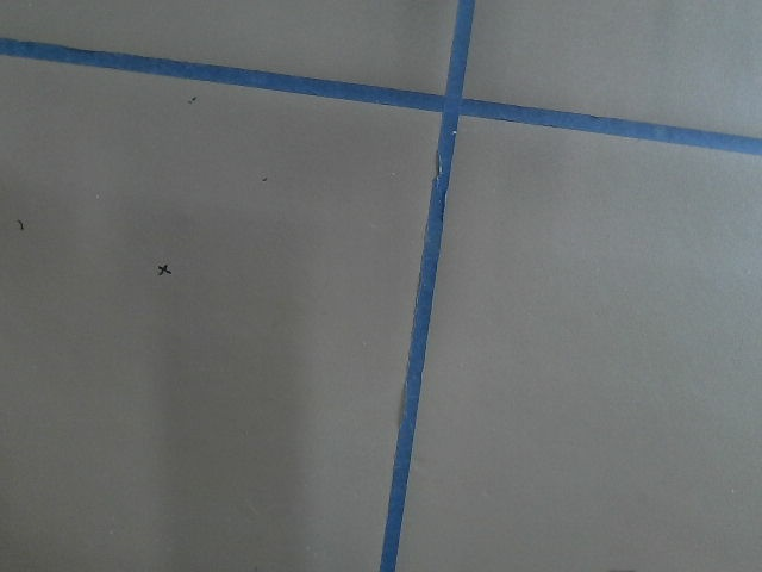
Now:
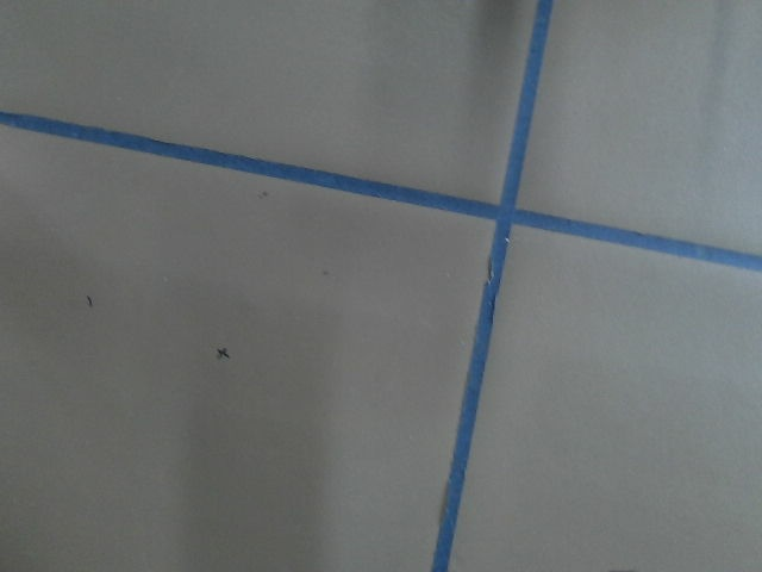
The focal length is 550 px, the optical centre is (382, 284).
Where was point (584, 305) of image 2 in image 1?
[538, 197]
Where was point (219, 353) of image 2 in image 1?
[160, 270]
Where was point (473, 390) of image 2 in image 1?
[426, 292]
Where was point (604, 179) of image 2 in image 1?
[555, 60]
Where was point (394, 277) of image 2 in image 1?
[338, 179]
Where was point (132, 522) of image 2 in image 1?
[92, 444]
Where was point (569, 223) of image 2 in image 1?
[520, 110]
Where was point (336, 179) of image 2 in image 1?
[268, 77]
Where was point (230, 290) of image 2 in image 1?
[167, 204]
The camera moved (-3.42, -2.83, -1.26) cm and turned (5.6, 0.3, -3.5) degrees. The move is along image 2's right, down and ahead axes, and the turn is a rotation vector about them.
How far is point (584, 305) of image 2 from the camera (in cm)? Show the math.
Match in image 1: (538, 197)
Lens distortion: small
Without the rotation = (538, 197) rotated by (-5.6, -0.3, 3.5) degrees = (537, 261)
Parallax in x = 537 − 584 = -47 px
Pixels from centre = 537 − 382 = 155 px
Depth = (focal length × move right − pixels from centre × move ahead) / parallax = (550 × (-3.42) − 155 × (-1.26)) / (-47) = (-1881 − (-195.3)) / (-47) = -1685.7 / (-47) = 35.9 cm
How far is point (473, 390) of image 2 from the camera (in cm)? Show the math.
Match in image 1: (426, 292)
Lens distortion: small
Without the rotation = (426, 292) rotated by (-5.6, -0.3, 3.5) degrees = (421, 349)
Parallax in x = 421 − 473 = -52 px
Pixels from centre = 421 − 382 = 39 px
Depth = (focal length × move right − pixels from centre × move ahead) / parallax = (550 × (-3.42) − 39 × (-1.26)) / (-52) = (-1881 − (-49.14)) / (-52) = -1831.86 / (-52) = 35.2 cm
